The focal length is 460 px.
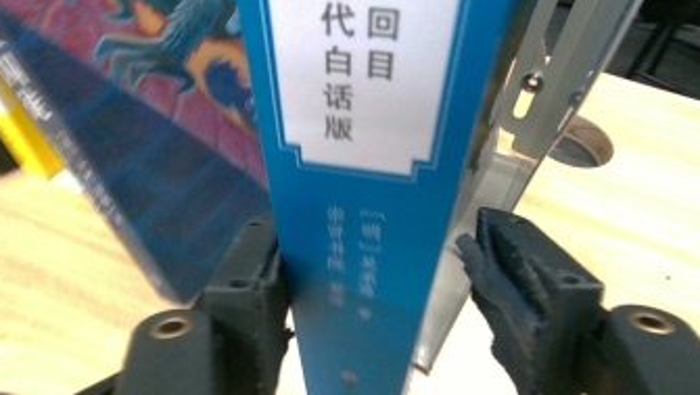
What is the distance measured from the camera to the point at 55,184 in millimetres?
214

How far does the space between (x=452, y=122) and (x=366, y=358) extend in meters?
0.06

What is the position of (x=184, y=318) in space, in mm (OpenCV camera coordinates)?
(-24, 18, 66)

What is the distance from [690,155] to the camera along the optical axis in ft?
0.87

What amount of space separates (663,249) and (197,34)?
226mm

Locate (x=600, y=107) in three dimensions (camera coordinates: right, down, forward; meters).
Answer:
(0.159, -0.057, 0.290)

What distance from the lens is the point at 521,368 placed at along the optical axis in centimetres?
7.9

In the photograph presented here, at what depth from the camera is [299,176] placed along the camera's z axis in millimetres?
63

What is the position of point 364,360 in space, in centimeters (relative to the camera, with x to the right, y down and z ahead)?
(0.3, 3.4, 9.4)

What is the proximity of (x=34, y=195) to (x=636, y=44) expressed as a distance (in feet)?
6.30

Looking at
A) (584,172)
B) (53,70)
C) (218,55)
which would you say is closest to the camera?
(53,70)

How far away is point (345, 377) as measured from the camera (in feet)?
0.34

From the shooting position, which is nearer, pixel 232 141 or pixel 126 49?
pixel 126 49

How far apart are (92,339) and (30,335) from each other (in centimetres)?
2.3

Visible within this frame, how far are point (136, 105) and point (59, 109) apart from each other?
0.077 ft

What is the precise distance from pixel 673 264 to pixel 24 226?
0.970 feet

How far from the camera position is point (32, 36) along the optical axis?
0.12 m

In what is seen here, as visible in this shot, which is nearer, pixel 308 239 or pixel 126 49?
pixel 308 239

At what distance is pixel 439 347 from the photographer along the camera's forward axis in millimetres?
173

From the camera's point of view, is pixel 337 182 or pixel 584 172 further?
pixel 584 172

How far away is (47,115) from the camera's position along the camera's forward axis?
126mm

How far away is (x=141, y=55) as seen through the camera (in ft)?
0.47

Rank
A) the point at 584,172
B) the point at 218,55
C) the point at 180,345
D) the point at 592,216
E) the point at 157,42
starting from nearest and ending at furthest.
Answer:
the point at 180,345, the point at 157,42, the point at 218,55, the point at 592,216, the point at 584,172
